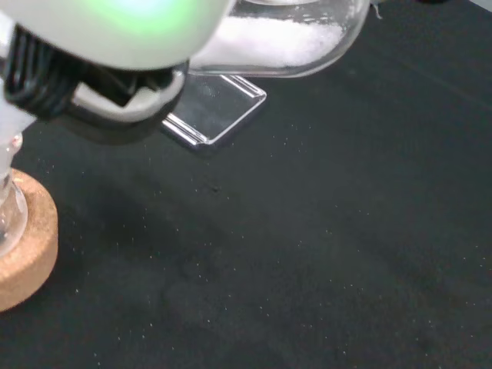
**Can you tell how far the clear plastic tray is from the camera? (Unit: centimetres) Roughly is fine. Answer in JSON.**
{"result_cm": 38}

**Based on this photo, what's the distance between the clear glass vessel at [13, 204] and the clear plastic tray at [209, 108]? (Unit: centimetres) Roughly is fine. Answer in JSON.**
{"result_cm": 18}

